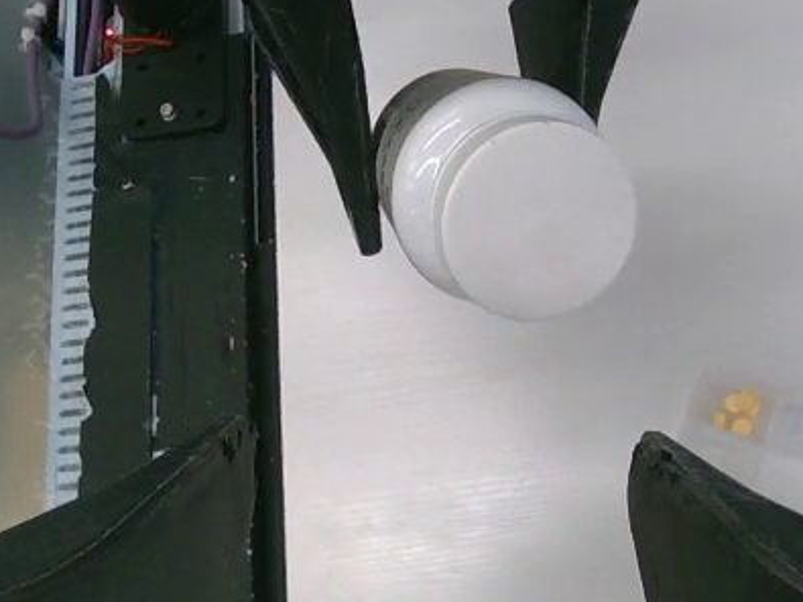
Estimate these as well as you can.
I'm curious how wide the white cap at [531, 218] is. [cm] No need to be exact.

4 centimeters

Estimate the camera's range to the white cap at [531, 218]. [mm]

148 millimeters

